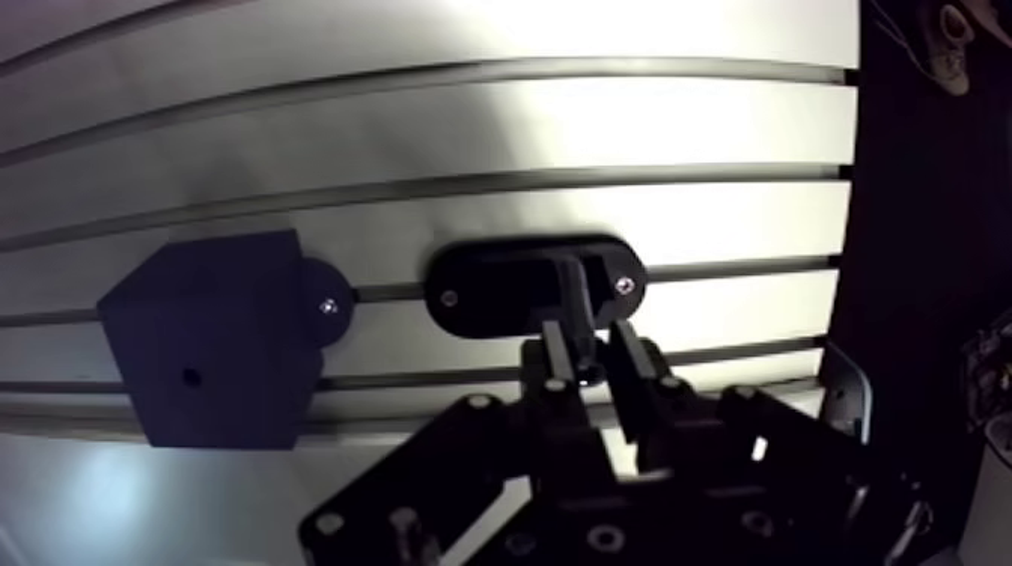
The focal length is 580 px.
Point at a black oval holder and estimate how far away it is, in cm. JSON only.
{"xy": [497, 286], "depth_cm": 26.1}
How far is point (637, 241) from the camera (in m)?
0.268
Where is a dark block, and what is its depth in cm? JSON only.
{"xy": [211, 362], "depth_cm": 21.0}
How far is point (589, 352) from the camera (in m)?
0.175
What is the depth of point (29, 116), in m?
0.228
